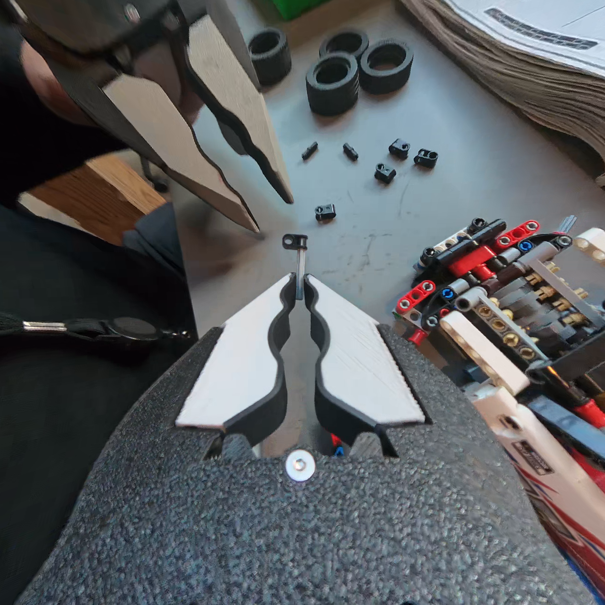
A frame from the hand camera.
**Question:** Depth of the grey axle at (300, 265) from the viewer?
**Answer:** 0.152 metres

**Question:** For this photo, is the spot at pixel (571, 468) or the spot at pixel (442, 334) closer to the camera?
**Answer:** The spot at pixel (571, 468)

**Question:** I'd like the distance from the camera to the spot at pixel (144, 423).
**Answer:** 0.063 metres

**Question:** Which sits closer to the camera, the spot at pixel (166, 337) or the spot at pixel (591, 335), in this frame?
**Answer:** The spot at pixel (591, 335)

**Question:** Does the spot at pixel (373, 212) sit beyond the 0.3 metres mark from the camera? Answer yes or no.
**Answer:** No

